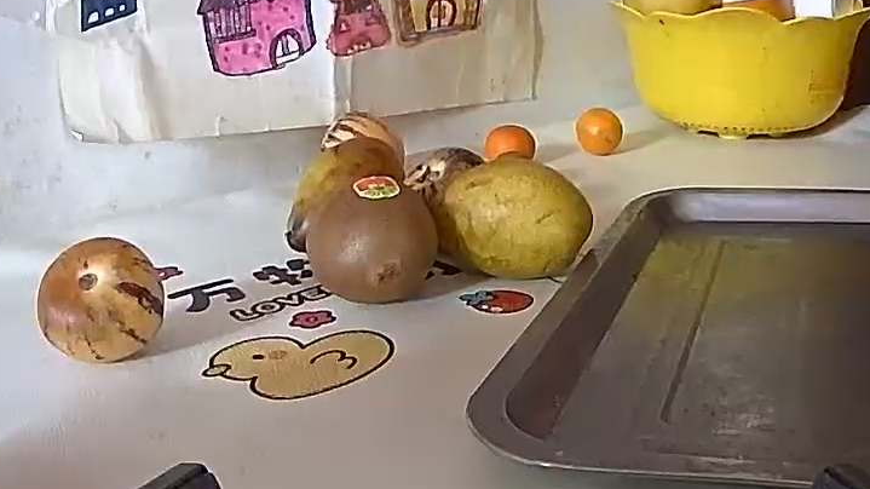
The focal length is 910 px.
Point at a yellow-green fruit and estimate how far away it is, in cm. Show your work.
Pixel: (514, 214)
Endpoints: (437, 218), (592, 218)
Apparent span = 592 - 437 = 155 px
Real span ~ 6.8 cm
Distance from the camera = focal length * real span / apparent span = 910 * 6.8 / 155 = 39.9 cm
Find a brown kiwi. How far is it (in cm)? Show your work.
Pixel: (373, 236)
Endpoints: (307, 240), (436, 240)
Apparent span = 436 - 307 = 129 px
Real span ~ 5.6 cm
Distance from the camera = focal length * real span / apparent span = 910 * 5.6 / 129 = 39.5 cm
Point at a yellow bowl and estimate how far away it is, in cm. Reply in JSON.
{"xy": [730, 73], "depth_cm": 63.1}
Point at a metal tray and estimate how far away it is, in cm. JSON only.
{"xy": [736, 335], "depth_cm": 33.9}
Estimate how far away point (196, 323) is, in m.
0.371
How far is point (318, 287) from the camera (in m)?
0.409
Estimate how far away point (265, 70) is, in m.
0.560
